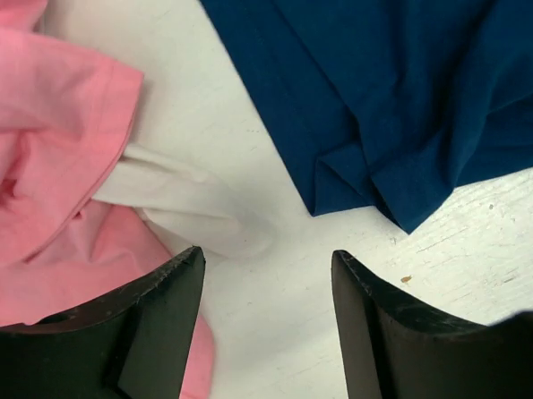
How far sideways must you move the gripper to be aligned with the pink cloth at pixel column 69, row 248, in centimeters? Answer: Left by 12 cm.
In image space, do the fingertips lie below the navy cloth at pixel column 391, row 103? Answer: Yep.
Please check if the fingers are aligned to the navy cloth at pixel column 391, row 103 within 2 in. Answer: Nope.
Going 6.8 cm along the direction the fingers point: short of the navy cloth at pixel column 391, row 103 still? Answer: Yep.
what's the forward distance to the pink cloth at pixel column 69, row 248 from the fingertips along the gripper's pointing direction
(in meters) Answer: 0.04 m.
